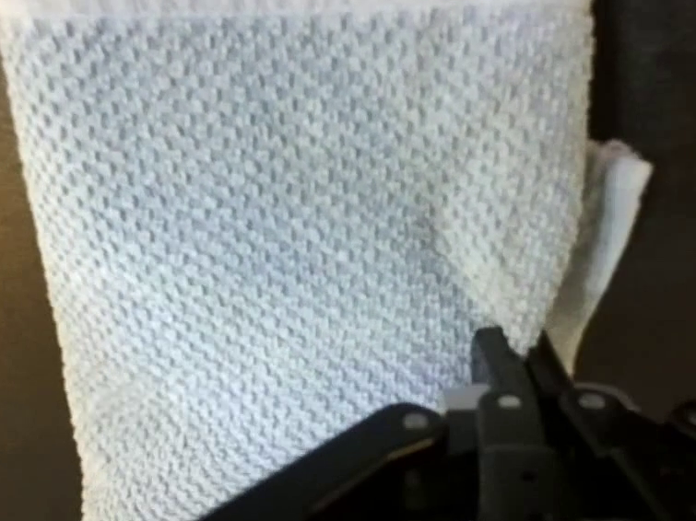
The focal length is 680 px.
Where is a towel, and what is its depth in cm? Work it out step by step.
Location: (327, 191)
Opposite edges: (55, 318), (626, 238)
Size in pixels = √((626 − 55)² + (318 − 238)²) = 577 px
Physical size ≈ 15.0 cm
Distance from the camera = focal length × physical size / size in pixels = 680 × 15.0 / 577 = 17.7 cm
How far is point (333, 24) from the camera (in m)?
0.150
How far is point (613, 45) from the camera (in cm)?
16.2
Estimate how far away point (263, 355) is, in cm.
17.6
